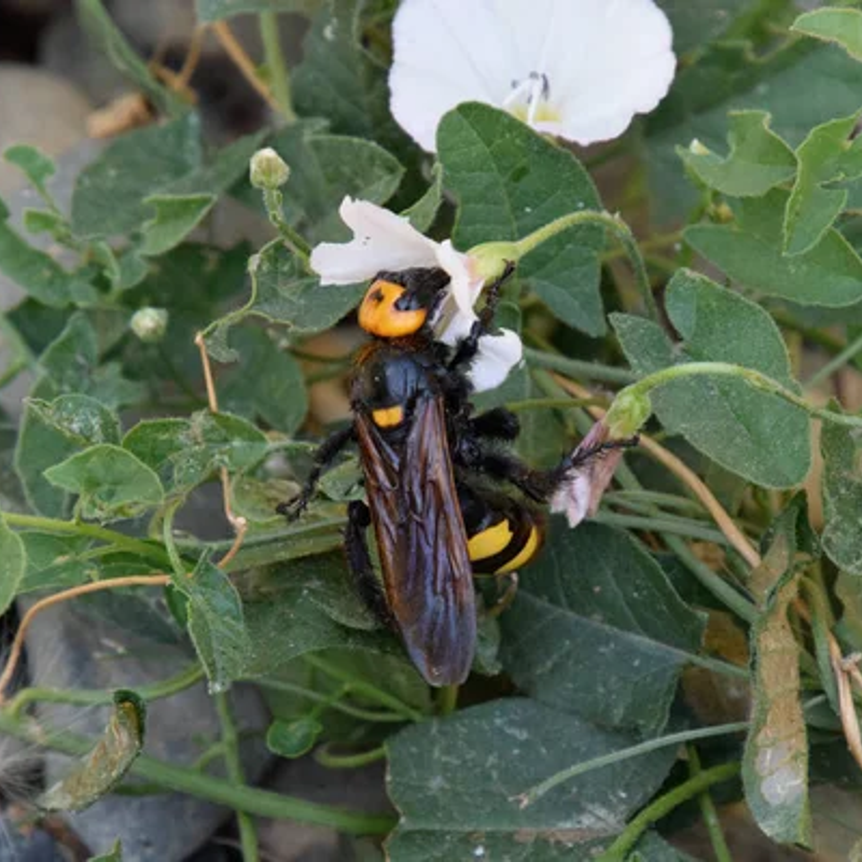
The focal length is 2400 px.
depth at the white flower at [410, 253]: 20.4 centimeters
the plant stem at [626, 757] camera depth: 21.8 centimeters
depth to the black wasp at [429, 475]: 20.3 centimeters
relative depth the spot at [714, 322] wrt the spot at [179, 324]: -4.6 centimeters
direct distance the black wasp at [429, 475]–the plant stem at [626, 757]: 3.5 centimeters
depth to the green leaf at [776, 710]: 20.3 centimeters
